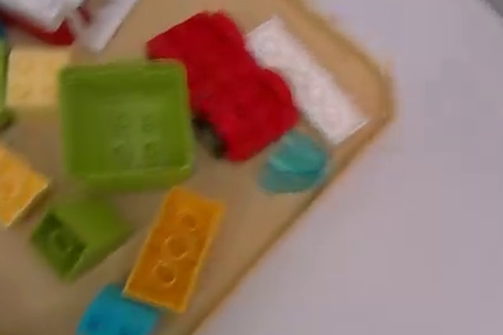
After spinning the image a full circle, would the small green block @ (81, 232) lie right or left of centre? left
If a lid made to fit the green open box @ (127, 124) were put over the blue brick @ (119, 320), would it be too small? no
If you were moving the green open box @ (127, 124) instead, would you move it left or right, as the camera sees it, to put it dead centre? right
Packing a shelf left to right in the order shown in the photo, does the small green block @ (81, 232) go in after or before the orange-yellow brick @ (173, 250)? before
